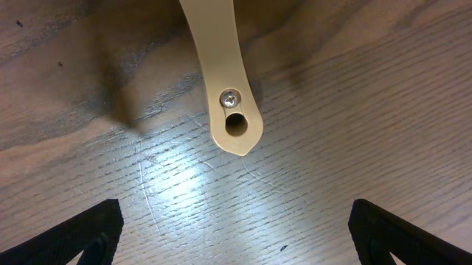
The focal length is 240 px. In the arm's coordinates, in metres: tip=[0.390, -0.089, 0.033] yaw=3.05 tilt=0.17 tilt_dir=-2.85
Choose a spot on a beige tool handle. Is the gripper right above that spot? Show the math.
Beige tool handle: at (237, 125)
Where the gripper would land: (221, 165)
Gap right in the image ≈ 0.006 m
Gap up in the image ≈ 0.028 m
Image right, in the arm's axes = (cos(yaw), sin(yaw)) = (cos(3.05), sin(3.05)) = (-0.996, 0.091)
Image up, in the arm's axes = (-sin(yaw), cos(yaw)) = (-0.091, -0.996)
Move = gap right × image right + gap up × image up = 0.006 × (-0.996, 0.091) + 0.028 × (-0.091, -0.996) = (-0.009, -0.027) m
New position = tip + move = (0.390, -0.089) + (-0.009, -0.027) = (0.381, -0.116) m
Distance to move = √((-0.009)² + (-0.027)²) = 0.028 m
Lined up (within 0.02 m)? 0.028 ≥ 0.02, so no
